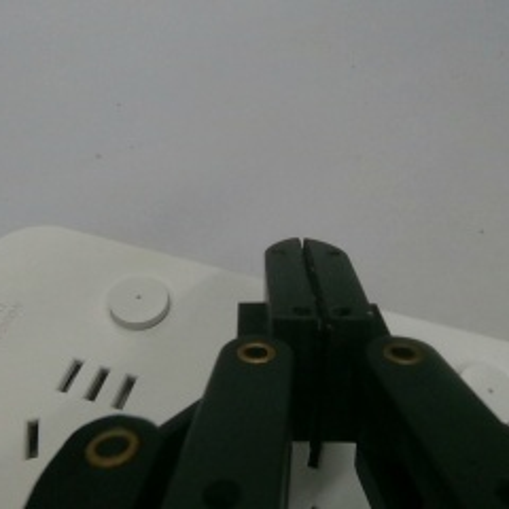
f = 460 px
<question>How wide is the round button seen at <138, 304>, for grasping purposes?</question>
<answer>0.014m</answer>
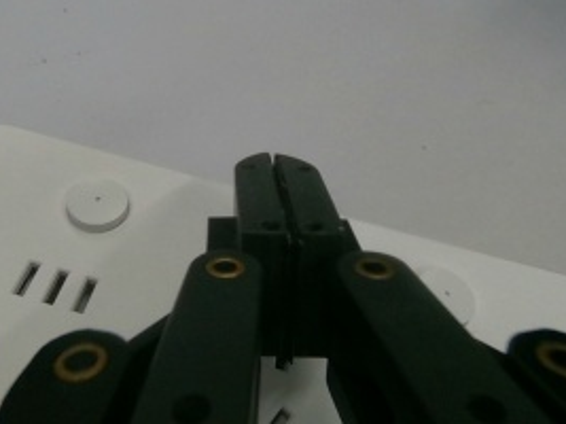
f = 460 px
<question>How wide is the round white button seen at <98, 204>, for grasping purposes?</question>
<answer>0.014m</answer>
